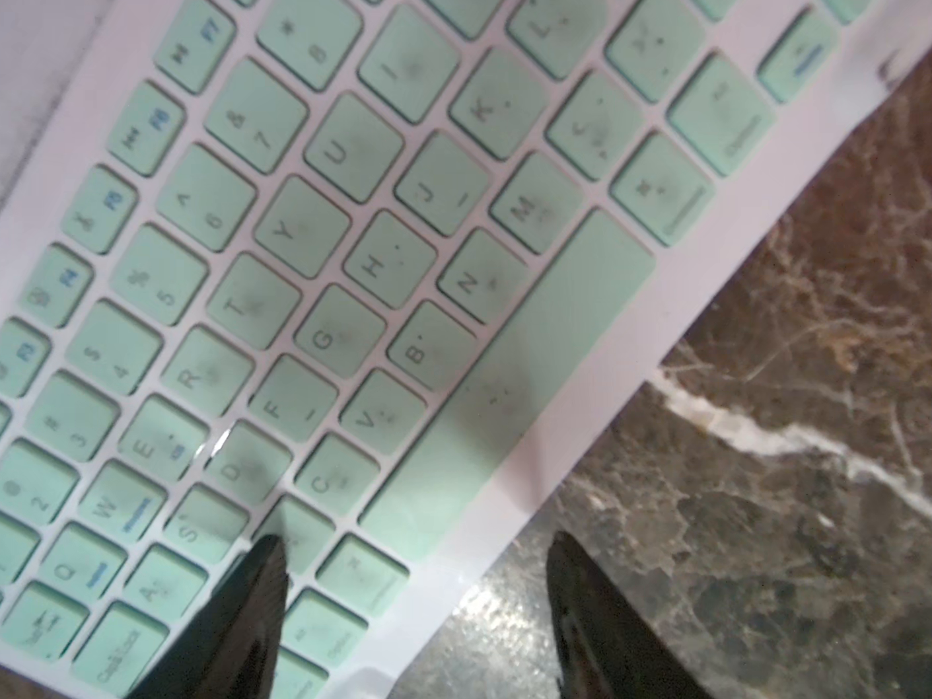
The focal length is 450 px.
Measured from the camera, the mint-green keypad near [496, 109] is 87 millimeters away.
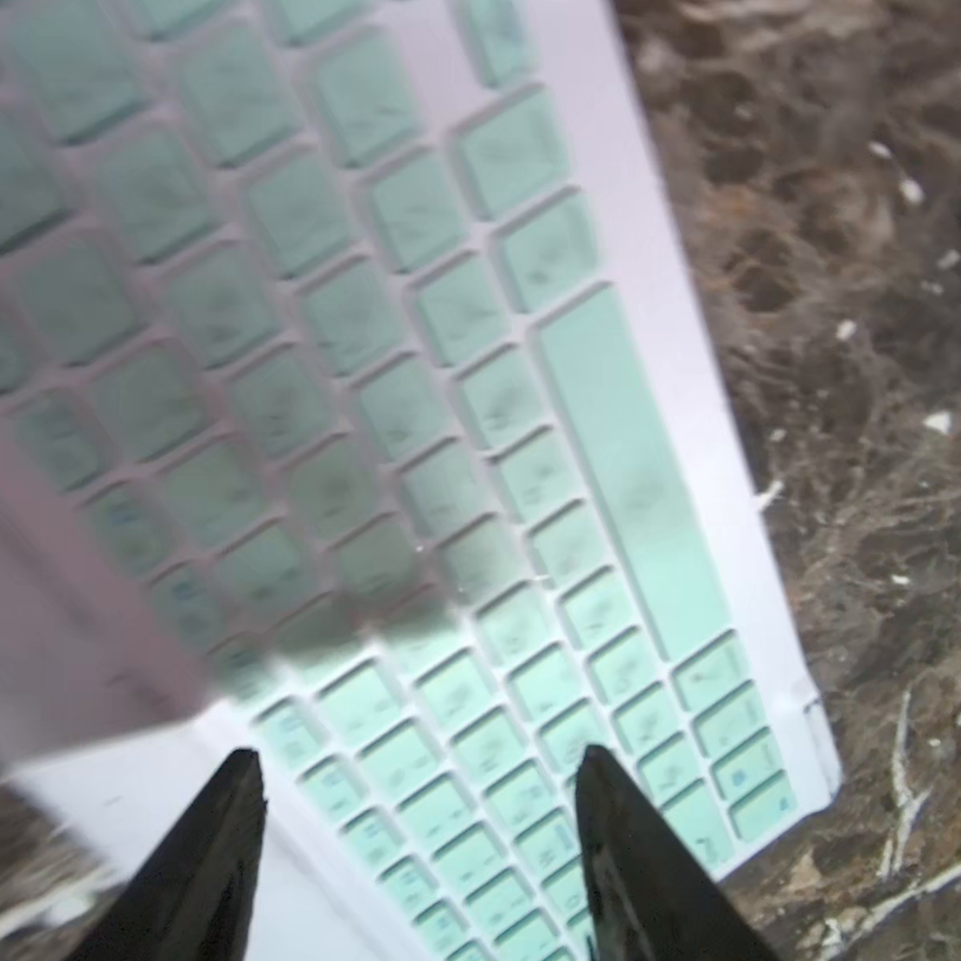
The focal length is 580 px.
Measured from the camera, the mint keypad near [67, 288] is 92 millimeters away.
